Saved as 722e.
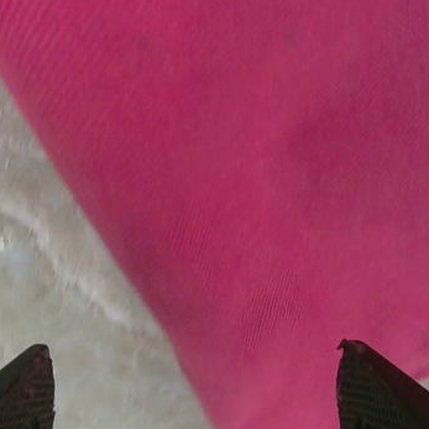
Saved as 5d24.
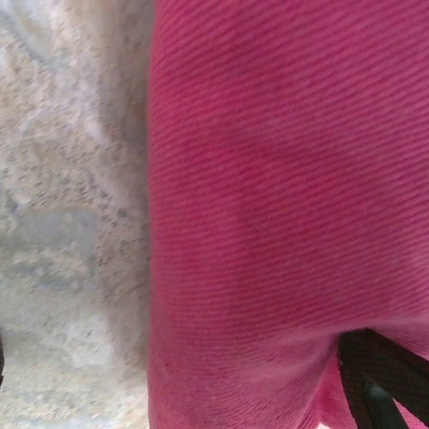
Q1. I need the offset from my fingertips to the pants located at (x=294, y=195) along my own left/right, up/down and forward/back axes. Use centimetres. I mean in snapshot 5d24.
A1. 2.4 centimetres right, 4.6 centimetres up and 0.7 centimetres back

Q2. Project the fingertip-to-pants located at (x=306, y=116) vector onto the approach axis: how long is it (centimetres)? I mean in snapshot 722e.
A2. 5.7 centimetres

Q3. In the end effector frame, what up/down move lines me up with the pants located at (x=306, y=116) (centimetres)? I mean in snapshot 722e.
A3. 3.4 centimetres up

